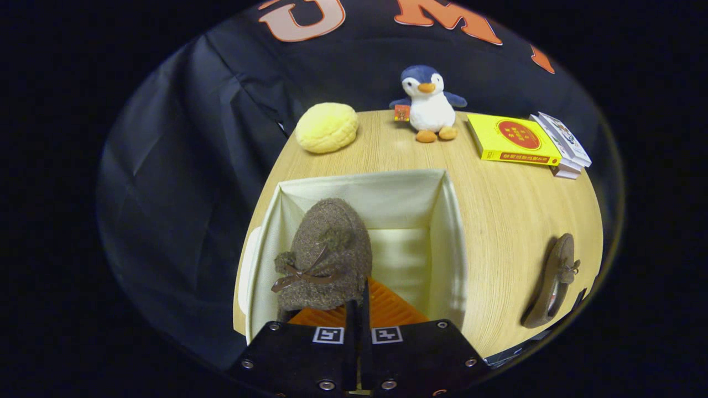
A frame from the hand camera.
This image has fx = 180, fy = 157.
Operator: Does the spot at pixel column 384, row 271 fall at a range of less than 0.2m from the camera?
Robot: no
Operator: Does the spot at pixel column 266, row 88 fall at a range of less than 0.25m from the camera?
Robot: no
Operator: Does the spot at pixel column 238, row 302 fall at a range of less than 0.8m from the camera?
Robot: yes
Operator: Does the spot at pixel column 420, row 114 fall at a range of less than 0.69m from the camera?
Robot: yes
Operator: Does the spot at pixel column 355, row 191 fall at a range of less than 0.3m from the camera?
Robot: yes
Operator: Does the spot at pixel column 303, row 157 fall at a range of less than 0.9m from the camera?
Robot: yes
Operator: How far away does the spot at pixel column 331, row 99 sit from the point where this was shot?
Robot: roughly 0.655m
